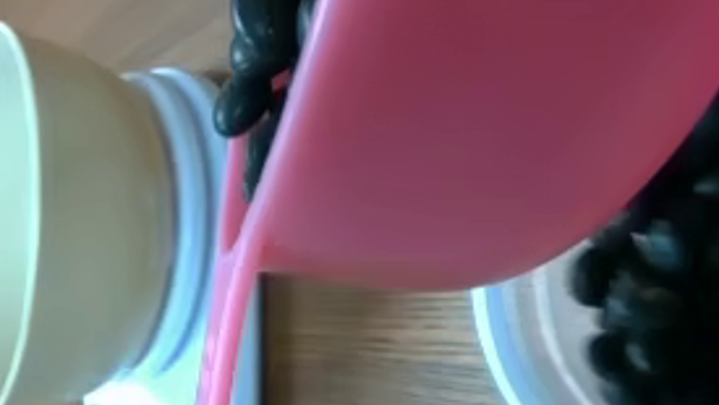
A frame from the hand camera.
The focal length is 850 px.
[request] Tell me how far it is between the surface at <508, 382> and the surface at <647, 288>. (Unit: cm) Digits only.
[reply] 2.7
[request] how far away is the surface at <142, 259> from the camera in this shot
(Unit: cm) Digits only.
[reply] 31.0
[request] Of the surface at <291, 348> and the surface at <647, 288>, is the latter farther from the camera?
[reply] no
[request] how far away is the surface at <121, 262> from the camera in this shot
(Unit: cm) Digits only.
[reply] 30.0
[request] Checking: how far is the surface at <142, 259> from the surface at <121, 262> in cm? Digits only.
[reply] 1.1
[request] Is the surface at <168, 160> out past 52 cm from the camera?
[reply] no
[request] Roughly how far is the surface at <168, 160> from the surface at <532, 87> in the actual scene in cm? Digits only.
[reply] 26.3
